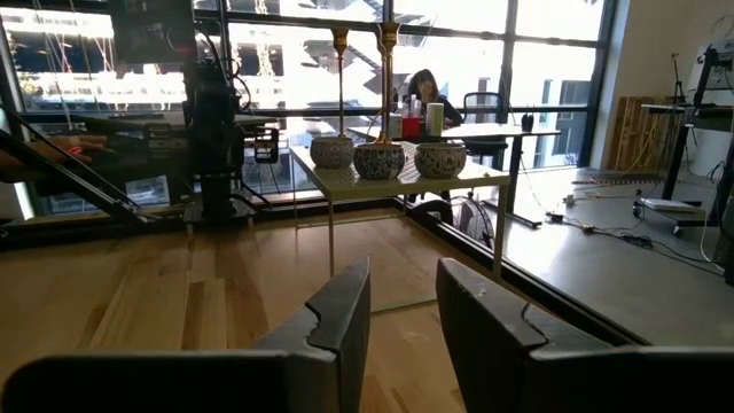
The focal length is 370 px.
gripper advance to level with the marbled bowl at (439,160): 12.7 inches
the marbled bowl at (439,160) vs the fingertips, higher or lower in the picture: higher
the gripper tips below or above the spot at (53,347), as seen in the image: above
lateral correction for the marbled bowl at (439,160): right
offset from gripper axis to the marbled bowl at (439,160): right 2.5 inches and down 1.7 inches
